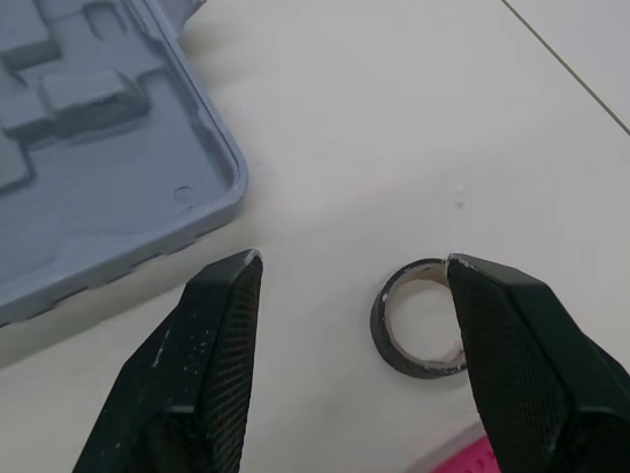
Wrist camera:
the tape roll seen at (382,322) range from camera = 16 cm.
the spot at (73,36) range from camera = 19 cm.
the spot at (323,251) range from camera = 17 cm.
the spot at (51,51) range from camera = 18 cm.
